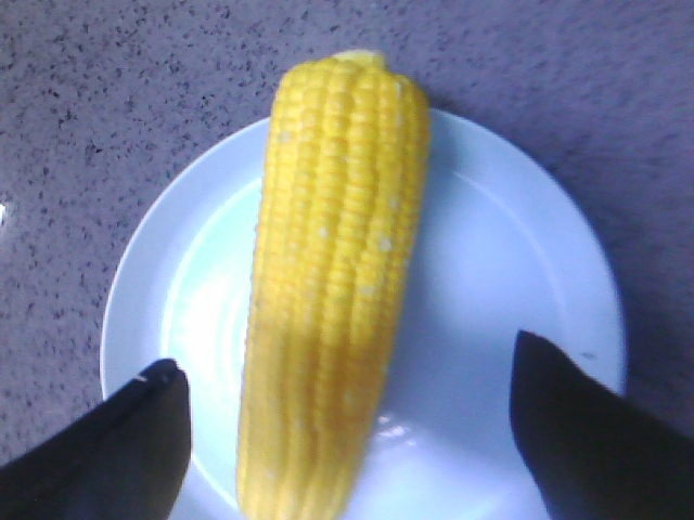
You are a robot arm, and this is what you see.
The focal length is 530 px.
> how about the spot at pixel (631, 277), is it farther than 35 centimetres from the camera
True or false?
False.
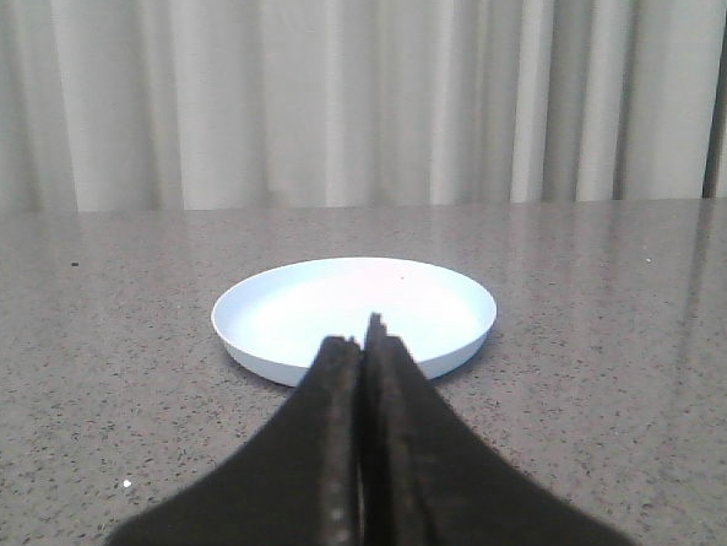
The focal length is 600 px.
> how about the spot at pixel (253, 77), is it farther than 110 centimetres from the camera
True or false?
False.
